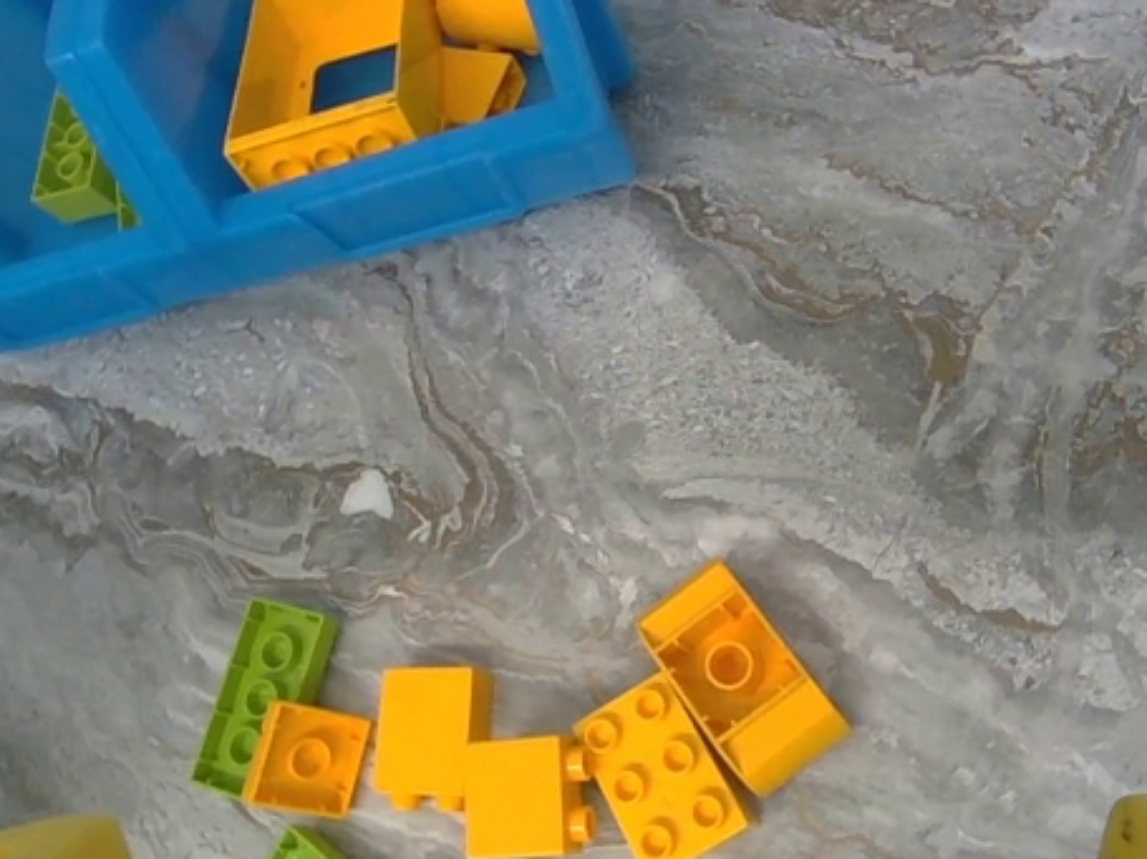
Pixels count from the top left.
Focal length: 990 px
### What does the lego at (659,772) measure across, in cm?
Around 3.1 centimetres across.

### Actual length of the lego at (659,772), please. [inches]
My estimate is 1.9 inches.

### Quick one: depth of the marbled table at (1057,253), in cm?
Looks like 29.8 centimetres.

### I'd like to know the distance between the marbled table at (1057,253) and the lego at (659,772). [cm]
approx 19.5 centimetres

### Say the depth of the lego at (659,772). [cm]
Looks like 26.9 centimetres.

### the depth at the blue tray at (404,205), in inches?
The blue tray at (404,205) sits about 13.1 inches away.

